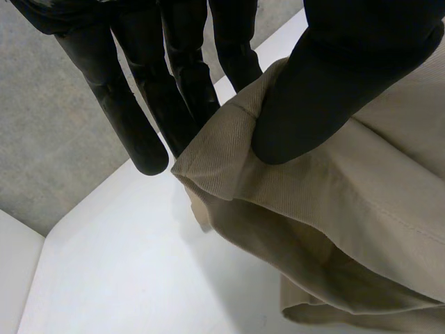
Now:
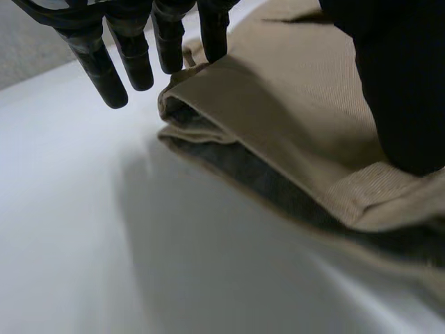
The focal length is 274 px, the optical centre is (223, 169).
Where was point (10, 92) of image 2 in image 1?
[113, 180]
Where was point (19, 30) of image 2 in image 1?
[108, 132]
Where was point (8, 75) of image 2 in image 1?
[106, 168]
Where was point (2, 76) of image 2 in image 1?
[102, 170]
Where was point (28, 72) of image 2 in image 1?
[118, 161]
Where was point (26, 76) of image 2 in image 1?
[117, 165]
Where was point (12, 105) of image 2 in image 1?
[122, 189]
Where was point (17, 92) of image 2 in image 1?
[118, 178]
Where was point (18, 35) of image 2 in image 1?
[108, 136]
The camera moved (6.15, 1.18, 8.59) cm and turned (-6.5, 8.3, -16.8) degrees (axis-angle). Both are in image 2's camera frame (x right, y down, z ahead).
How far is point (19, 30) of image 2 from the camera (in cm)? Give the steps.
Same point in image 1: (108, 132)
Lens distortion: small
Corrected for the turn = (108, 132) rotated by (6.5, -8.3, 16.8) degrees = (77, 55)
Parallax in x = 77 - 19 = 58 px
Pixels from centre = 77 - 223 = -146 px
Depth = (focal length × move right - pixels from centre × move ahead) / parallax = (274 × 6.15 - (-146) × 8.59) / 58 = (1685.1 - (-1254.14)) / 58 = 2939.24 / 58 = 50.7 cm
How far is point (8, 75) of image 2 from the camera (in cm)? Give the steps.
Same point in image 1: (106, 168)
Lens distortion: small
Corrected for the turn = (106, 168) rotated by (6.5, -8.3, 16.8) degrees = (65, 93)
Parallax in x = 65 - 8 = 57 px
Pixels from centre = 65 - 223 = -158 px
Depth = (focal length × move right - pixels from centre × move ahead) / parallax = (274 × 6.15 - (-158) × 8.59) / 57 = (1685.1 - (-1357.22)) / 57 = 3042.32 / 57 = 53.4 cm
